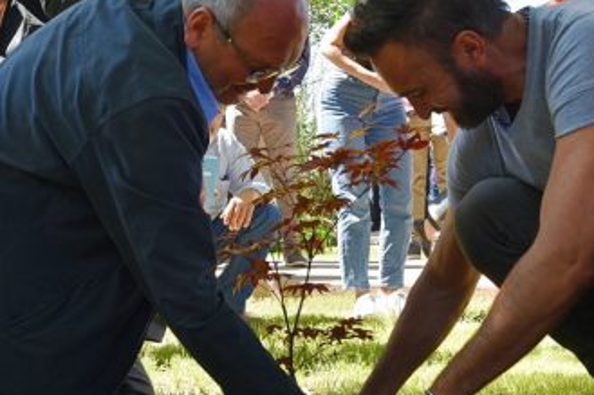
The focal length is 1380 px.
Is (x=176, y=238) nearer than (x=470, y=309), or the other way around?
(x=176, y=238)

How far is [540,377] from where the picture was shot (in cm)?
533

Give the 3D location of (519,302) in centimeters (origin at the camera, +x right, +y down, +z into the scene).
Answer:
(53, 25, 328)

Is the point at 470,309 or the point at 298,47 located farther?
the point at 470,309

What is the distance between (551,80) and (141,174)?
106cm

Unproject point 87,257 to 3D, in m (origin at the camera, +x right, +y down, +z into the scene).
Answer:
(-0.59, 0.17, 3.90)

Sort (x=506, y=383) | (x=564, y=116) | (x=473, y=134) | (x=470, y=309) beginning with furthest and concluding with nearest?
(x=470, y=309)
(x=506, y=383)
(x=473, y=134)
(x=564, y=116)

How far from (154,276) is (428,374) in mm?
2263

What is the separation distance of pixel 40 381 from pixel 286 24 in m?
1.31

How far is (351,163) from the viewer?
4827 mm

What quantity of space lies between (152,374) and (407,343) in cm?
211

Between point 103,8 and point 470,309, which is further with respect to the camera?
point 470,309

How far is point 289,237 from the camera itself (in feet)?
17.1

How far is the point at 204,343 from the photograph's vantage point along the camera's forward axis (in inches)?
137

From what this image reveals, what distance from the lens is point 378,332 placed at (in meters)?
6.90

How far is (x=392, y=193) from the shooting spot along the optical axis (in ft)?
26.1

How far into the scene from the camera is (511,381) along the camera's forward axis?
5.26 m

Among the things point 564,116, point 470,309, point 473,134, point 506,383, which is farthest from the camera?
point 470,309

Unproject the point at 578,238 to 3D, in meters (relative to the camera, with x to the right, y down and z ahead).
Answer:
(0.67, 0.10, 3.29)

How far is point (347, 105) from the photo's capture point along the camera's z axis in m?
7.84

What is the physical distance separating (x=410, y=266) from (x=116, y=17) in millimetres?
9712

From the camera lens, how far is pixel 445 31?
11.4 feet

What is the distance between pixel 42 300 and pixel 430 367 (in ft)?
7.54
